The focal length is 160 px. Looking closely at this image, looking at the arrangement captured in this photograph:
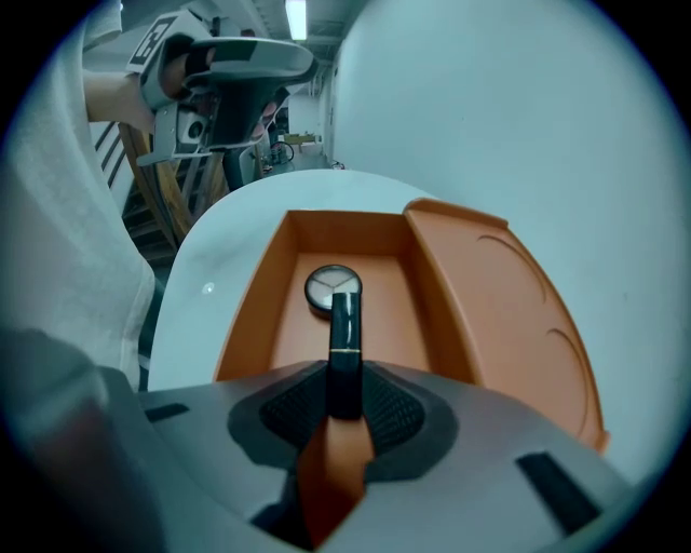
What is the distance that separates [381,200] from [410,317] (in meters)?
0.256

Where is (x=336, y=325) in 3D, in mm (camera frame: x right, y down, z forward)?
(-8, 34, 115)

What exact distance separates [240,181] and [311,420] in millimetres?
2401

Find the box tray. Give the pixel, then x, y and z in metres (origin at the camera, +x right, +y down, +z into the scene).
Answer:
(378, 260), at (0.035, -0.020, 0.182)

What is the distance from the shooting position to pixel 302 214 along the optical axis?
147 millimetres

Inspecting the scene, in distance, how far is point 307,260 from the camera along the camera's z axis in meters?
0.176

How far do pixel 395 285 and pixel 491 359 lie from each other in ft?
0.359

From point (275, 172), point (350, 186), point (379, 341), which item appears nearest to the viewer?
point (379, 341)

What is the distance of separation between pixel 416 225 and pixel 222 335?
7.56 inches

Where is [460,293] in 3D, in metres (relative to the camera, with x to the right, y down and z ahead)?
(0.067, 0.009, 0.085)

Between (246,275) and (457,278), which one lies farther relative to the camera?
(246,275)

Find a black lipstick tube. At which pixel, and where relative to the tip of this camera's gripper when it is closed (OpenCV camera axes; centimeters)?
(344,358), offset (0.5, 0.2, 0.0)

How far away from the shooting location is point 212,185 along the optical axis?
1070mm

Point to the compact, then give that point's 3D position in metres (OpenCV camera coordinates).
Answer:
[332,288], at (-0.013, 0.009, 0.136)

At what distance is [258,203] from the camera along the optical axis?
0.265 meters

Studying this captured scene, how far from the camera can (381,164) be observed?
0.760m

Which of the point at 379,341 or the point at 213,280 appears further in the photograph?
the point at 213,280

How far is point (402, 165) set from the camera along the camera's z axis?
59.3cm

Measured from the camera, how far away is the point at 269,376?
7.4 cm

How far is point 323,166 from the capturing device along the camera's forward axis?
2.502 metres
